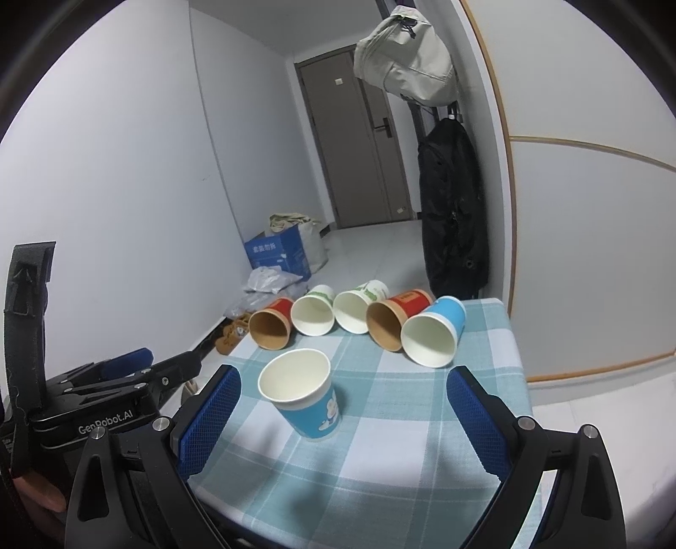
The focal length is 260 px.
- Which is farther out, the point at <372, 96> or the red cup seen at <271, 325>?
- The point at <372, 96>.
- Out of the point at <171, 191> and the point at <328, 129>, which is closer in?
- The point at <171, 191>.
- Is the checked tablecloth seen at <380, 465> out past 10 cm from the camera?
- Yes.
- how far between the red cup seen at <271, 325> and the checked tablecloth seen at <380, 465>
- Approx. 31.0 cm.
